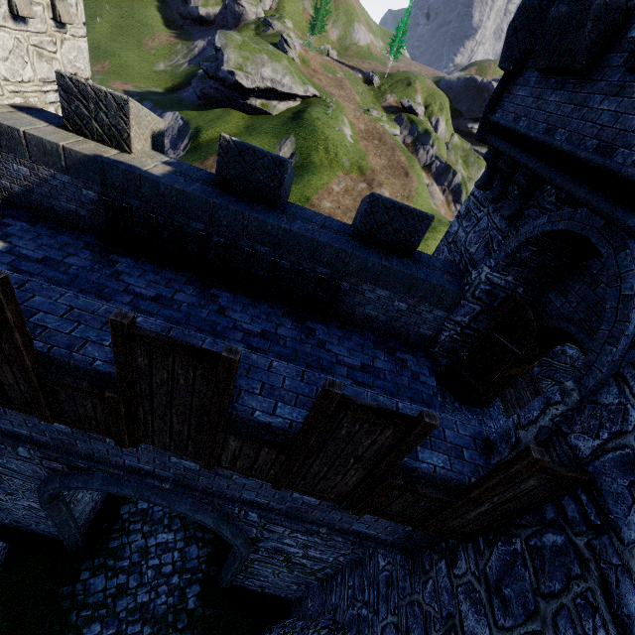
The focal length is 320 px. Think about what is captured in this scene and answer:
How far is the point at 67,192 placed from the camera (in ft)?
20.6

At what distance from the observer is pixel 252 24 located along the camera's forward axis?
51906 millimetres

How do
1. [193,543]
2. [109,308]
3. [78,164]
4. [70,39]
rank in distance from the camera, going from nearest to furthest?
[109,308], [78,164], [70,39], [193,543]

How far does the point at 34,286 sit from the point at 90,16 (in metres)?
81.4

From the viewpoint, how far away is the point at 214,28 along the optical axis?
57531mm

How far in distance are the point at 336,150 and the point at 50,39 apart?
34.6 metres

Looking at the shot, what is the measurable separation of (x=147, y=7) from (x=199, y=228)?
8172cm

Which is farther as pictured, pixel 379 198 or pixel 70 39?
pixel 70 39

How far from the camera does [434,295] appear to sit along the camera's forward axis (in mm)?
6520

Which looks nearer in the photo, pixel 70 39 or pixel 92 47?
pixel 70 39

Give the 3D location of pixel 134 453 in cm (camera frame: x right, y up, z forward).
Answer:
(-272, -202, 471)

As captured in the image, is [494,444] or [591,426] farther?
[494,444]

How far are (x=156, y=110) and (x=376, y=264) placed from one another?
50191 millimetres

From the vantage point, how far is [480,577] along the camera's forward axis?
4.02 meters

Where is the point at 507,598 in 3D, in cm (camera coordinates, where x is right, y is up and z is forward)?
(215, -318, 359)

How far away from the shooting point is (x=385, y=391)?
240 inches

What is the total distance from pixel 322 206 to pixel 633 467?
30856 millimetres

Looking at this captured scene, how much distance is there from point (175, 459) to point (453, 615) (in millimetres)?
4349

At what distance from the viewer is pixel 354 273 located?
255 inches

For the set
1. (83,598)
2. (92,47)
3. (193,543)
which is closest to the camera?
(83,598)

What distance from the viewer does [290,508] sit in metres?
5.14

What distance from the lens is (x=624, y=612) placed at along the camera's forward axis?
259cm

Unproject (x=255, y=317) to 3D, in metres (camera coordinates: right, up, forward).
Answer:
(-1.26, 0.01, 6.48)
